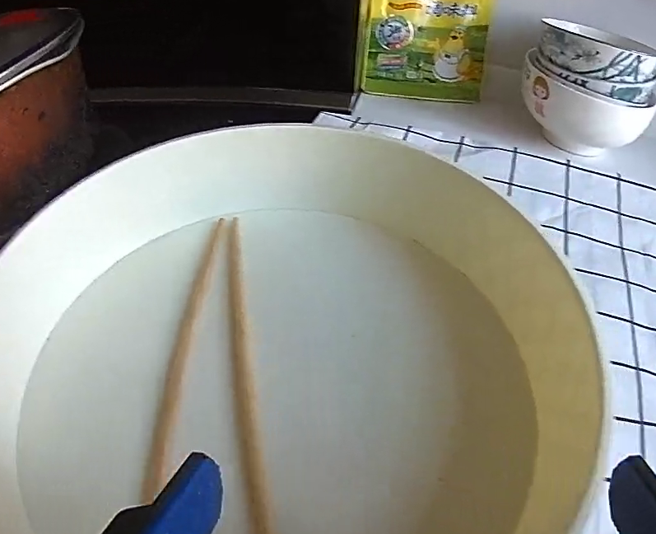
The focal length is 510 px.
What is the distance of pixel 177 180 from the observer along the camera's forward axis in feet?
0.951

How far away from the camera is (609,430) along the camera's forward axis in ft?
0.483

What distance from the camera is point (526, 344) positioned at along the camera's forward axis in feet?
0.773

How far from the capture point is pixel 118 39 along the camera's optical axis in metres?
0.477

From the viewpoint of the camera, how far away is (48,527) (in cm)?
17.7

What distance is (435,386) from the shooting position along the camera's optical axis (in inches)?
9.01

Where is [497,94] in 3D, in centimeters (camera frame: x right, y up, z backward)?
(17.4, 18.9, -49.7)

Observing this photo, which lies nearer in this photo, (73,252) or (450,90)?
(73,252)

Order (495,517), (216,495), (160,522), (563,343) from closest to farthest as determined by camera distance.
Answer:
(160,522)
(216,495)
(495,517)
(563,343)

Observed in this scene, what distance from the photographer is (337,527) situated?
0.603 ft

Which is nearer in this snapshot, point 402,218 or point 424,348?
point 424,348

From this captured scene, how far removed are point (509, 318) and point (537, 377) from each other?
0.125 feet

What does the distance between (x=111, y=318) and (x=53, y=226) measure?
2.37 inches

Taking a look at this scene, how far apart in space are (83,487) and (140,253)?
14.4 cm

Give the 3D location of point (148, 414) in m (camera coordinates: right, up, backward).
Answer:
(-0.087, -0.066, -0.220)

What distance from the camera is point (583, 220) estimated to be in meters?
0.352

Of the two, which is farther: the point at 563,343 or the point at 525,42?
the point at 525,42

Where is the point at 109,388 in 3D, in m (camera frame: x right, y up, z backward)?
(-0.111, -0.056, -0.230)

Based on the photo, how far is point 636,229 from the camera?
1.132ft

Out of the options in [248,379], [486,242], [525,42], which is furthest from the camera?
[525,42]

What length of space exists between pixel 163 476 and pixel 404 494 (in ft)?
0.344

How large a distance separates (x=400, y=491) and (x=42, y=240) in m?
0.219

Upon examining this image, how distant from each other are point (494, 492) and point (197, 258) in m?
0.202
